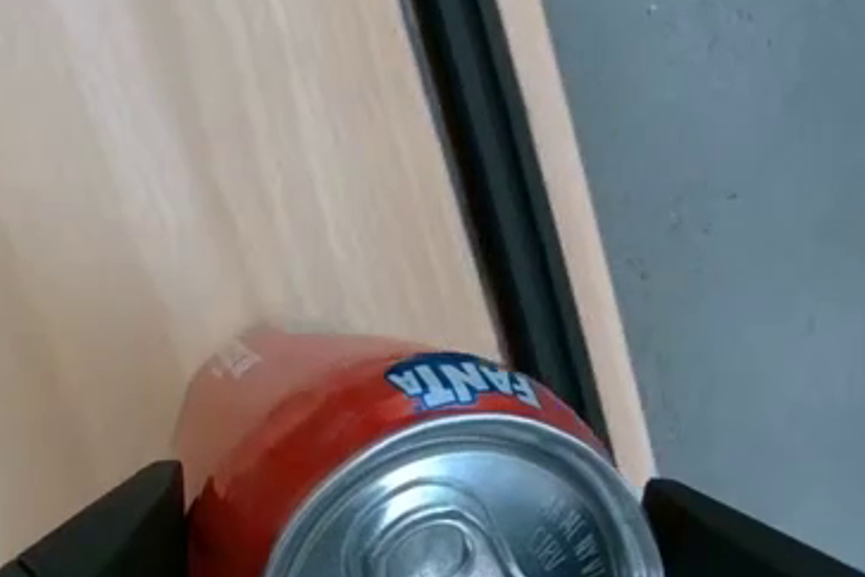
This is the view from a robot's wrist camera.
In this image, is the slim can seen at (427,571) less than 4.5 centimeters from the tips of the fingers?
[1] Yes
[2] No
1
